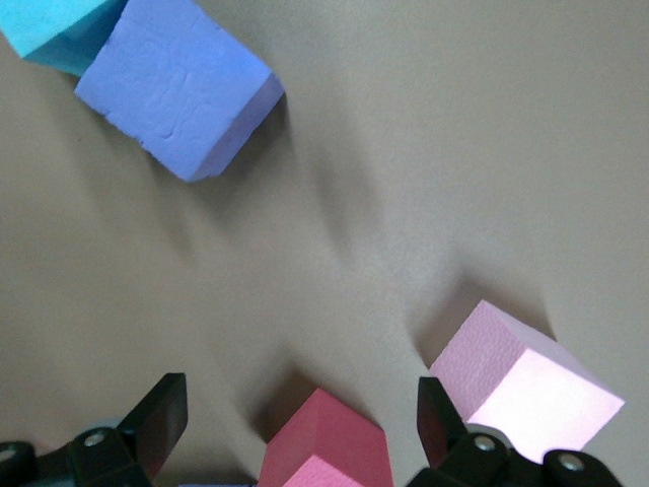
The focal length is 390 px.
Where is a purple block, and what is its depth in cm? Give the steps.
Location: (172, 80)
Edges: (134, 137), (222, 28)
Span in pixels = sqrt((222 - 134)^2 + (137 - 28)^2) = 140 px
Physical span: about 5.8 cm
Distance = focal length * physical span / span in pixels = 390 * 5.8 / 140 = 16.2 cm
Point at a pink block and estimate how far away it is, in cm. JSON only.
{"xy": [510, 379], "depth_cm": 19.1}
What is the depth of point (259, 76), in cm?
15.9
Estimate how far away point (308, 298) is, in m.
0.25
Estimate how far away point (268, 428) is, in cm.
27.1
